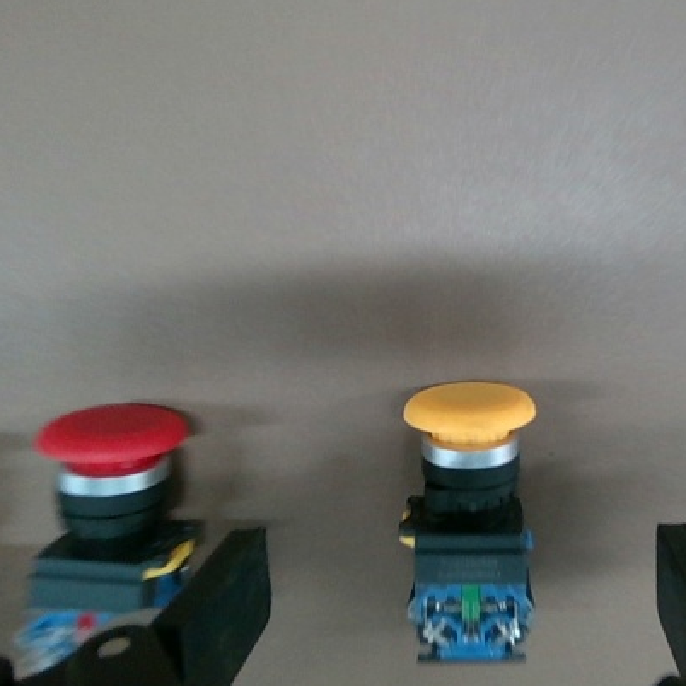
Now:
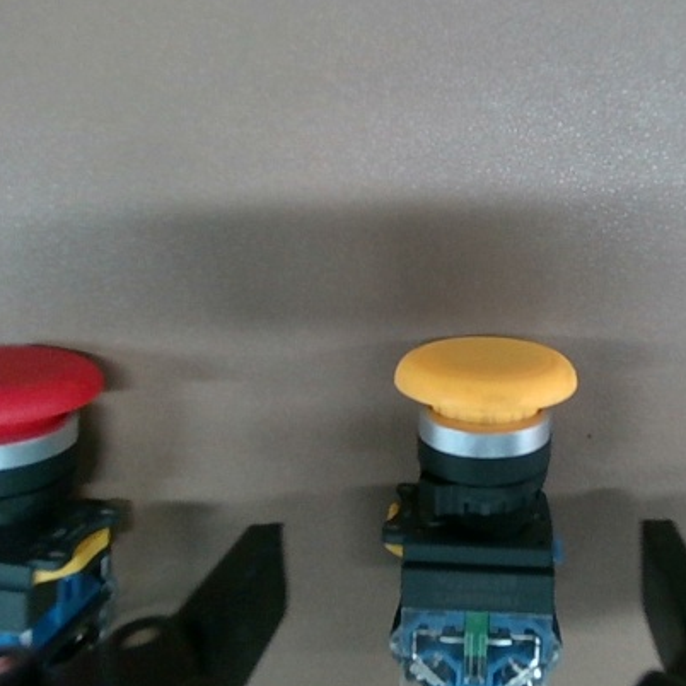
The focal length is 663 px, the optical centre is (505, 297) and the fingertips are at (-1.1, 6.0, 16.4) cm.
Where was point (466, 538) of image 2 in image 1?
[460, 530]
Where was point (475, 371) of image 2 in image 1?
[461, 406]
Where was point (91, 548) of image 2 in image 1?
[180, 554]
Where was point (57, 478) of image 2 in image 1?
[155, 503]
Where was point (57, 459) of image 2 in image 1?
[154, 488]
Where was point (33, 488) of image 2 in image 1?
[138, 509]
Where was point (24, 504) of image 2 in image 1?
[132, 521]
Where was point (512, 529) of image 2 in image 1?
[494, 522]
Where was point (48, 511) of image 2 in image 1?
[148, 527]
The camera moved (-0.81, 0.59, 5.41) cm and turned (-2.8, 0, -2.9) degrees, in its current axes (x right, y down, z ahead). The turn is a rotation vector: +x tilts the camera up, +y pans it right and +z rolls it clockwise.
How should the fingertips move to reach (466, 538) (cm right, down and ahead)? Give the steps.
Same point in image 1: (460, 530)
Lens distortion: small
With the camera's turn undone = (460, 530) rotated by (2.8, 0, 2.9) degrees = (450, 492)
Shift in y = 492 - 538 = -46 px
Pixels from centre = 492 - 297 = 195 px
Depth = (focal length × move down - pixels from centre × move ahead) / shift = (663 × 0.59 - 195 × 5.41) / (-46) = (391.17 - 1054.95) / (-46) = -663.78 / (-46) = 14.4 cm
Right of the camera = (x - centre x) × depth / focal length = (466 - 505) × 14.4 / 663 = -0.8 cm
Down from the camera = (y - centre y) × depth / focal length = (538 - 297) × 14.4 / 663 = 5.2 cm
Offset = (right, down, depth) - fingertips = (-0.8, 5.2, 14.4) - (-1.1, 6.0, 16.4) = (0.3, -0.8, -2.0) cm
Is that point where the fingertips would close? yes
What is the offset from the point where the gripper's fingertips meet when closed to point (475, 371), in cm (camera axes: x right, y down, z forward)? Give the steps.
Same point in image 1: (461, 406)
Lens distortion: small
With the camera's turn undone = (461, 406) rotated by (2.8, 0, 2.9) degrees = (457, 371)
Shift in x = 457 - 475 = -18 px
Pixels from centre = 457 - 505 = -48 px
Depth = (focal length × move right - pixels from centre × move ahead) / shift = (663 × (-0.81) - (-48) × 5.41) / (-18) = (-537.03 - (-259.68)) / (-18) = -277.35 / (-18) = 15.4 cm
Right of the camera = (x - centre x) × depth / focal length = (475 - 505) × 15.4 / 663 = -0.7 cm
Down from the camera = (y - centre y) × depth / focal length = (371 - 297) × 15.4 / 663 = 1.7 cm
Offset = (right, down, depth) - fingertips = (-0.7, 1.7, 15.4) - (-1.1, 6.0, 16.4) = (0.4, -4.3, -1.0) cm
Is that point where the fingertips would close? no
